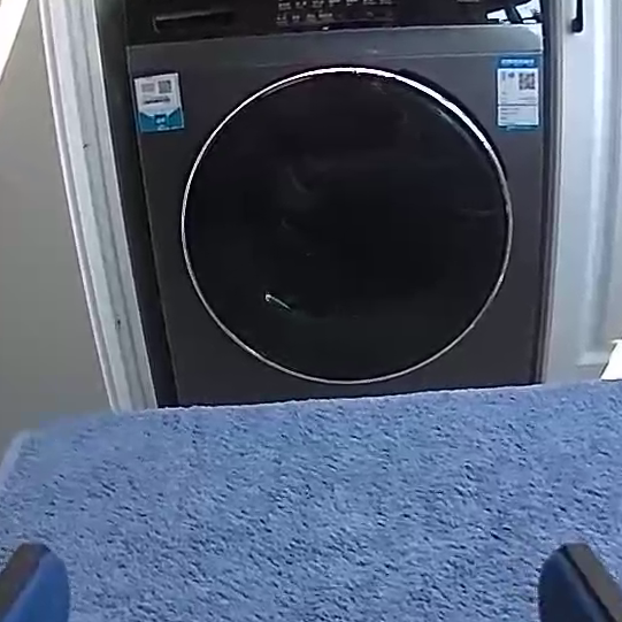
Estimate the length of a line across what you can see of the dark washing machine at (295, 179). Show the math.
Physical size: about 60.5 cm
Edge pixels: (142, 190), (548, 163)
Size in the image = sqrt((548 - 142)^2 + (190 - 163)^2) = 407 px
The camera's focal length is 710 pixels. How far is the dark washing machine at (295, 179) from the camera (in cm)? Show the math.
Distance = focal length * physical size / size in the image = 710 * 60.5 / 407 = 105.5 cm
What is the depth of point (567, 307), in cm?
112.1
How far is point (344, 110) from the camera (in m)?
0.933
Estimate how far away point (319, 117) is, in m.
0.940
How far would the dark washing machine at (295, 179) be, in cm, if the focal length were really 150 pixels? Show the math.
Distance = focal length * physical size / size in the image = 150 * 60.5 / 407 = 22.3 cm
